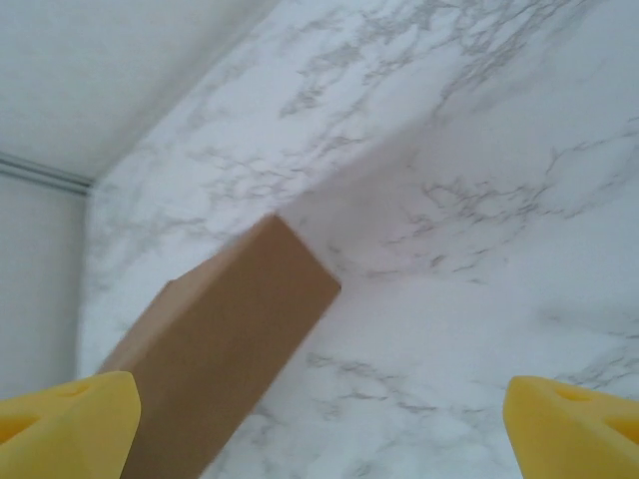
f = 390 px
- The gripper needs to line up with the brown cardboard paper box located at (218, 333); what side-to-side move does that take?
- Around 4.6 cm left.
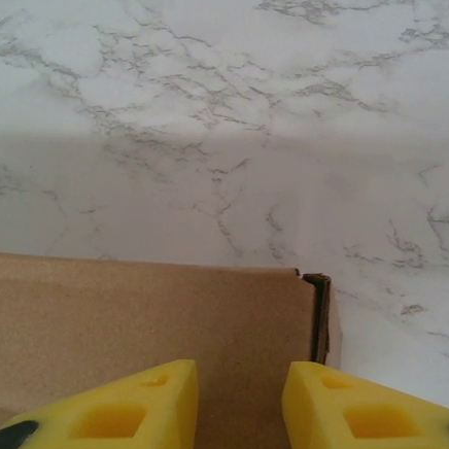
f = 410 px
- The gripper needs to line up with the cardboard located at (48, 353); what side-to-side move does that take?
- Around 5.9 cm left.
